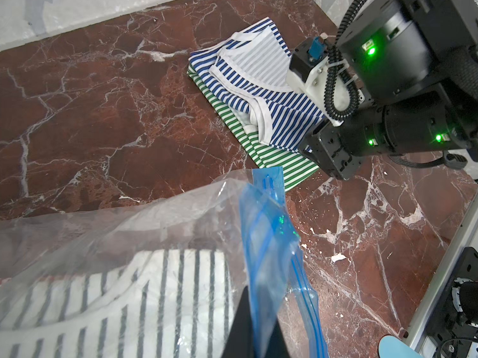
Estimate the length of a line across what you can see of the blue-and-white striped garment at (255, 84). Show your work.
True size ≈ 23.5 cm
Edge pixels: (229, 38), (292, 150)
Size in pixels = √((292 − 229)² + (150 − 38)²) = 129 px
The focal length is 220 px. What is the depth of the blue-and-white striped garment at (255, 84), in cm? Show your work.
Depth = focal length × true size / size in pixels = 220 × 23.5 / 129 = 40.1 cm
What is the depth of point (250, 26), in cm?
43.3
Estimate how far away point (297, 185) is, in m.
0.38
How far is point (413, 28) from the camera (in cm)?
13.8
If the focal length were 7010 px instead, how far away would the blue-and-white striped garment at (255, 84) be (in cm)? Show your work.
Depth = focal length × true size / size in pixels = 7010 × 23.5 / 129 = 1277.0 cm
